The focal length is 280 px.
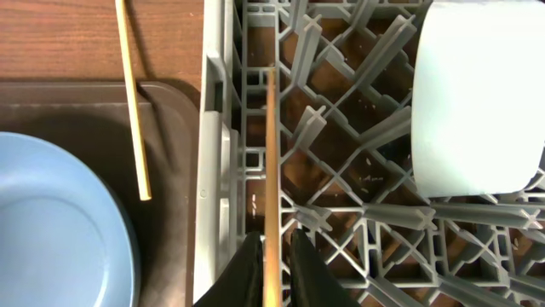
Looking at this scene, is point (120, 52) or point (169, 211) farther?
point (120, 52)

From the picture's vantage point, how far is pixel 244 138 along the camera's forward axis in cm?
21.5

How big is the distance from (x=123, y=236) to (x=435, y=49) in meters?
0.202

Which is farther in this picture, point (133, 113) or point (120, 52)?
point (120, 52)

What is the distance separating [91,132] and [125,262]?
0.390 ft

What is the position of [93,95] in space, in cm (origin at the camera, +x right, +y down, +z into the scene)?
(-15.0, -4.8, 23.2)

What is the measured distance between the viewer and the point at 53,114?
233 millimetres

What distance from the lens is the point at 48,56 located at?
24.5cm

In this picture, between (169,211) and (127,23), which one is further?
(127,23)

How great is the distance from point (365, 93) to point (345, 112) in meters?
0.023

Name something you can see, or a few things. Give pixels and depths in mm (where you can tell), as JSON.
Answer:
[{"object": "wooden chopstick", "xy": [270, 162]}, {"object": "white bowl", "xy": [477, 95], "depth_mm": 119}]

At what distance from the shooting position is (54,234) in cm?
21.5

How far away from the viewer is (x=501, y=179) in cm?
13.3

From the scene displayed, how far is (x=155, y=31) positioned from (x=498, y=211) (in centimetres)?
28.9

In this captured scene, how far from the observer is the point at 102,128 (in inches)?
9.12

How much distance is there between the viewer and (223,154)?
16.4 cm

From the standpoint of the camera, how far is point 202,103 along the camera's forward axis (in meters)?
0.136

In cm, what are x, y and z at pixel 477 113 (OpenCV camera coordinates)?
(9.2, -1.7, 12.1)
